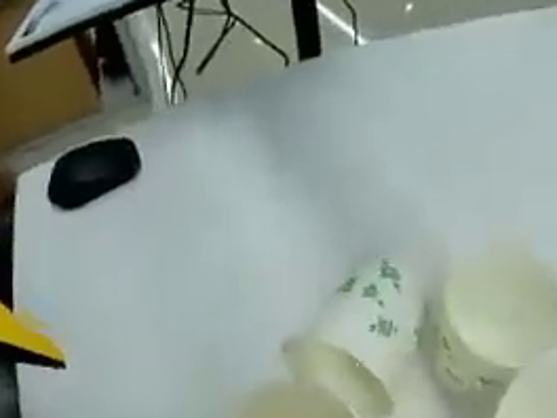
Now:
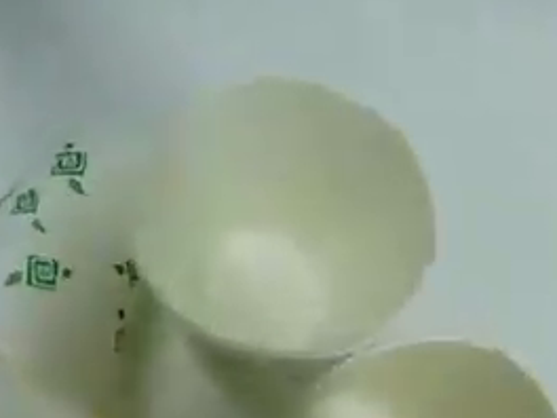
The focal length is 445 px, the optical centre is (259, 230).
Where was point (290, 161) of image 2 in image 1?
[509, 282]
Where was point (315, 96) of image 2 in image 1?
[520, 250]
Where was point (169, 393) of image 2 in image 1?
[413, 412]
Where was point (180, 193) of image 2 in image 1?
[463, 293]
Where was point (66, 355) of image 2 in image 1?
[392, 370]
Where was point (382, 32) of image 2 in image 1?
[544, 190]
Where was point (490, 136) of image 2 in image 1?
out of view
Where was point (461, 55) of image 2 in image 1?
out of view
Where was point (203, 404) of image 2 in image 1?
out of view
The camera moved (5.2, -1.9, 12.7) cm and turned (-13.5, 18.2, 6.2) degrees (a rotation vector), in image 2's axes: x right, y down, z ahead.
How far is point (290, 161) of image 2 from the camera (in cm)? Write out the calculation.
Match in image 1: (509, 282)
Lens distortion: too large to triangulate
Depth by eye ≈ 10.9 cm
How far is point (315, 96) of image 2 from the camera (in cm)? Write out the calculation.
Match in image 1: (520, 250)
Lens distortion: too large to triangulate
Depth by eye ≈ 11.3 cm
